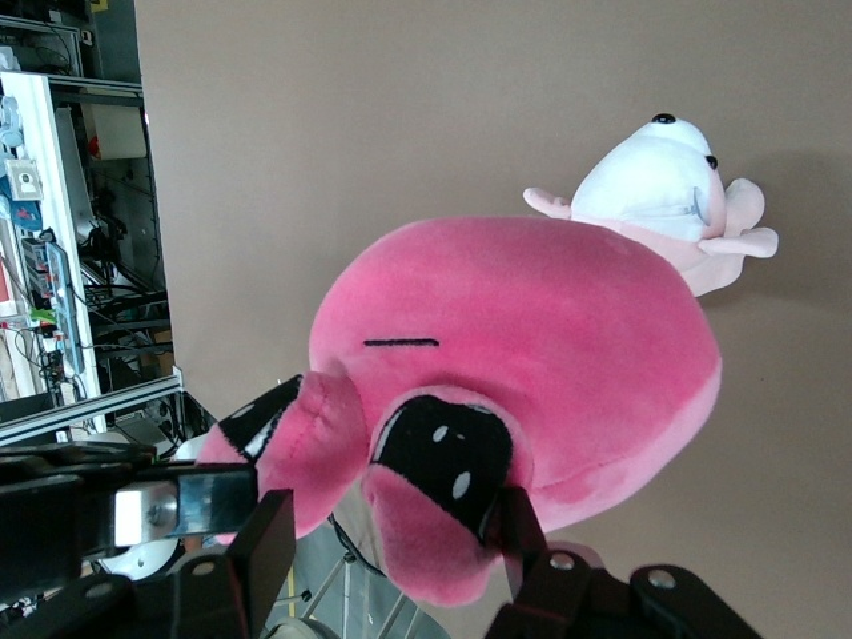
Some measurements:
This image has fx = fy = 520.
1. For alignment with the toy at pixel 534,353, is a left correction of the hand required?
No
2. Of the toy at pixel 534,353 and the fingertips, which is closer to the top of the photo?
The toy at pixel 534,353
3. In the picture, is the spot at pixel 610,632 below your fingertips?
Yes
